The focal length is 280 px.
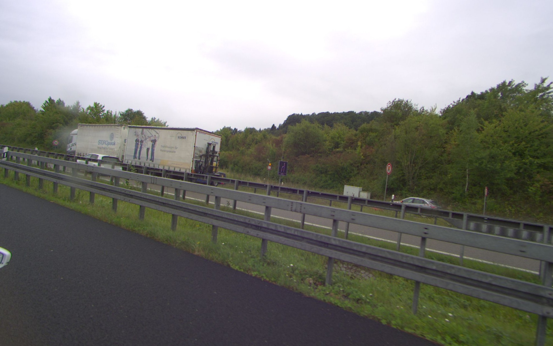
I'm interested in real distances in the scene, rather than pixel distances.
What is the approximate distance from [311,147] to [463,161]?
1232 inches

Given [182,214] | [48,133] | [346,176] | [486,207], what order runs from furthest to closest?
[48,133] → [346,176] → [486,207] → [182,214]

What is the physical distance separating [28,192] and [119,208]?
10.6ft

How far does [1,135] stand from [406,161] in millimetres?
92402

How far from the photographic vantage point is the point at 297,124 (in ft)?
193

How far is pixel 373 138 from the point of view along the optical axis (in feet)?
151

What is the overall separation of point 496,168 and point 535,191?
3.42 m

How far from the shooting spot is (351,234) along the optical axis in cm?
827

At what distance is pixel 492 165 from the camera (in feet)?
90.7

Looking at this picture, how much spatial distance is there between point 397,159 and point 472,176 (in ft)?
28.4

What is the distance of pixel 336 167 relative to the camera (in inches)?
1670

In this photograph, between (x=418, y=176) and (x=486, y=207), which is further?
(x=418, y=176)

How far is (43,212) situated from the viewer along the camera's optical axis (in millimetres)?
6832

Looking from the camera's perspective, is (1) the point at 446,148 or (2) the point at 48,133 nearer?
(1) the point at 446,148

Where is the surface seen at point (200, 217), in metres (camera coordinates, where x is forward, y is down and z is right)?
(5.75, 0.72, -1.56)

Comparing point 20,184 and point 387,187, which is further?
point 387,187

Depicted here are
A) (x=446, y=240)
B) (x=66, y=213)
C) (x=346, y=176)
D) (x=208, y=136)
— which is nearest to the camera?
(x=446, y=240)

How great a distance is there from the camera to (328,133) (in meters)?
61.4

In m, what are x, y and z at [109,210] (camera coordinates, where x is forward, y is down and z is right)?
(8.12, 0.83, -4.81)

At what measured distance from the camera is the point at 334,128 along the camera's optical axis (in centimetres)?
5832

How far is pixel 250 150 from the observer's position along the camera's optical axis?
3084 inches

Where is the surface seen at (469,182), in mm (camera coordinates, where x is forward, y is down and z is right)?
(30025, 138, 20194)

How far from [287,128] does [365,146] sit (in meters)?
18.8
